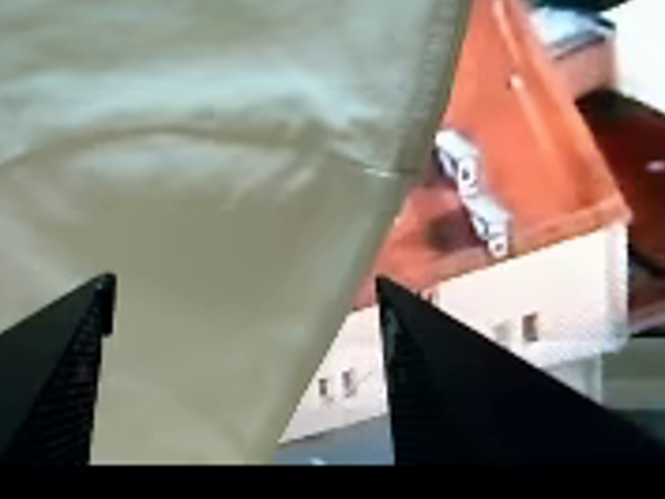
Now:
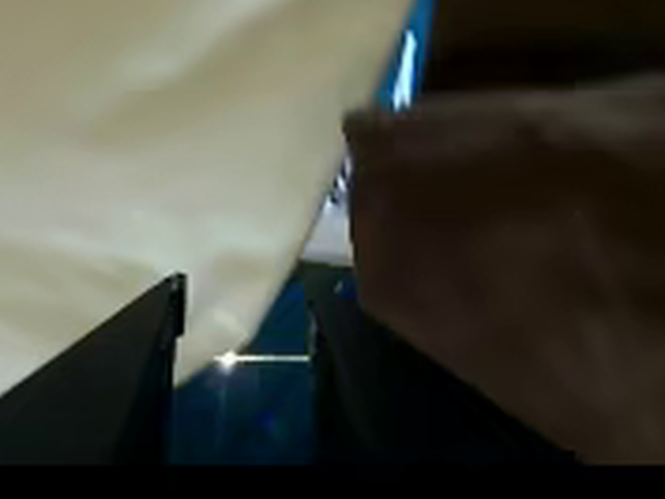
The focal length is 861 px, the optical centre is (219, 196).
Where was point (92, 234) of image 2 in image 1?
[399, 151]
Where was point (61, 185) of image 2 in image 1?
[350, 96]
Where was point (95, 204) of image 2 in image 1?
[397, 108]
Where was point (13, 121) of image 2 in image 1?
[279, 31]
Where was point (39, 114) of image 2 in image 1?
[309, 11]
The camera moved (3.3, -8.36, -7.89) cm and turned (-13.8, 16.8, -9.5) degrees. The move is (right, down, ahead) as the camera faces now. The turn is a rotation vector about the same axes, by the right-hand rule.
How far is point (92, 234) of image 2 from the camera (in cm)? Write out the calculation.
Same point in image 1: (399, 151)
Lens distortion: small
Without the rotation = (399, 151) rotated by (13.8, -16.8, 9.5) degrees = (168, -51)
Disparity in y = -51 - 234 = -285 px
Pixels from centre = -51 - 196 = -247 px
Depth = (focal length * move down - pixels from centre * move ahead) / disparity = (861 * (-8.36) - (-247) * (-7.89)) / (-285) = (-7197.96 - 1948.83) / (-285) = -9146.79 / (-285) = 32.1 cm
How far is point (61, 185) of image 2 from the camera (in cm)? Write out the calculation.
Same point in image 1: (350, 96)
Lens distortion: small
Without the rotation = (350, 96) rotated by (13.8, -16.8, 9.5) degrees = (130, -121)
Disparity in y = -121 - 185 = -306 px
Pixels from centre = -121 - 196 = -317 px
Depth = (focal length * move down - pixels from centre * move ahead) / disparity = (861 * (-8.36) - (-317) * (-7.89)) / (-306) = (-7197.96 - 2501.13) / (-306) = -9699.09 / (-306) = 31.7 cm
